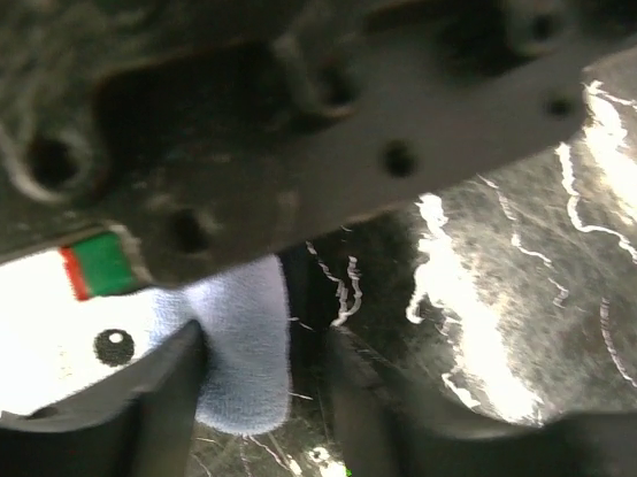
Input: How far is the fingertip position from the light blue towel located at (239, 305) in cm? Use a full sentence.
Output: The gap from the gripper tips to the light blue towel located at (239, 305) is around 2.4cm.
